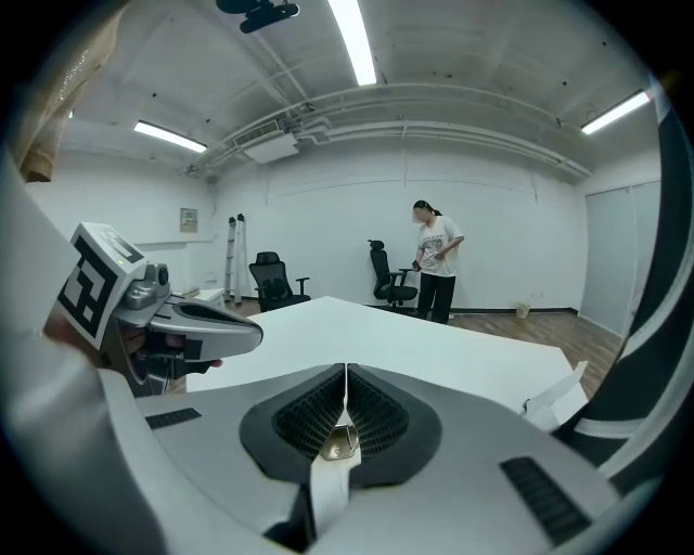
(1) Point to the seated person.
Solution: This photo doesn't show any seated person.
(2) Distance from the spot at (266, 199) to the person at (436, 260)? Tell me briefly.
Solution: The distance from the person at (436, 260) to the spot at (266, 199) is 3.07m.
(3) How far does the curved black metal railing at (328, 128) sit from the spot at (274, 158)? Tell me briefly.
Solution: No curved black metal railing in view, so I can't say.
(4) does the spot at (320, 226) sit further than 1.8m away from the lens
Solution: Yes
